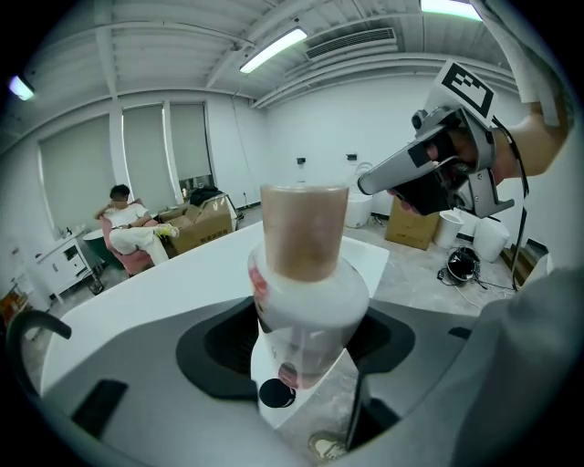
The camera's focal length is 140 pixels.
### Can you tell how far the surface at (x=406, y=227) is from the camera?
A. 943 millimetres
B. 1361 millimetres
B

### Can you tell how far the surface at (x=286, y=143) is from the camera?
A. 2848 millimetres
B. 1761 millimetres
A

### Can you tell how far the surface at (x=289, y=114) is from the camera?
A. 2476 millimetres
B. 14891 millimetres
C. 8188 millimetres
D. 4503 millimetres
A

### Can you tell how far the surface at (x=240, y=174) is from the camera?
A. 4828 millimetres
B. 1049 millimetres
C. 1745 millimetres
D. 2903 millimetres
D

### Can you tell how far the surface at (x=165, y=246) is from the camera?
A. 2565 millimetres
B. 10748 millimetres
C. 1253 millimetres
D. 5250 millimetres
C

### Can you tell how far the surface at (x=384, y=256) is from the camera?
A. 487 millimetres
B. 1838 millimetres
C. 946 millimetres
A

